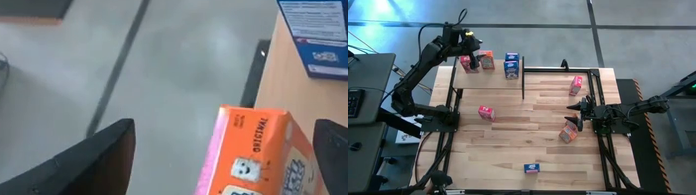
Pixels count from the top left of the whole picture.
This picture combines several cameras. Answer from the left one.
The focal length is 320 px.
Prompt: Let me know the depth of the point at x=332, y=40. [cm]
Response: It's roughly 21.4 centimeters from the lens.

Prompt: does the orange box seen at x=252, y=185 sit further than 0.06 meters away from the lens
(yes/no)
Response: Yes.

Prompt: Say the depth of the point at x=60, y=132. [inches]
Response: The depth is 80.9 inches.

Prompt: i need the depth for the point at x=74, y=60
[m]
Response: Roughly 2.293 meters from the viewpoint.

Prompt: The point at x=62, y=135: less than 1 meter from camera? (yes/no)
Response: No.

